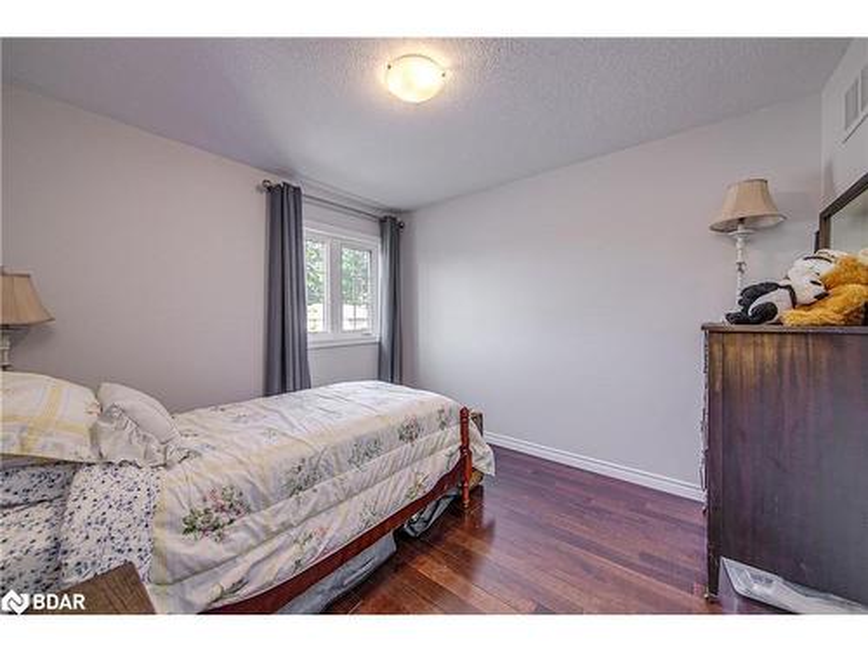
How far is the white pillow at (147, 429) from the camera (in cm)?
118.7
